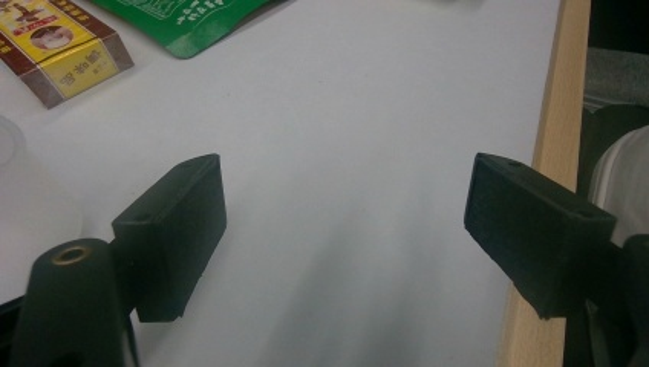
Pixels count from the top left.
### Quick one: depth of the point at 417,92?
approximately 0.199m

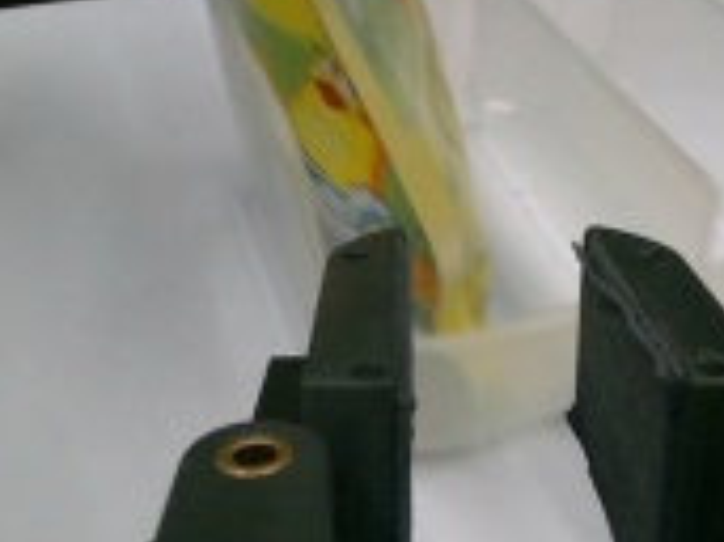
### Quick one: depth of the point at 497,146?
approximately 0.301m

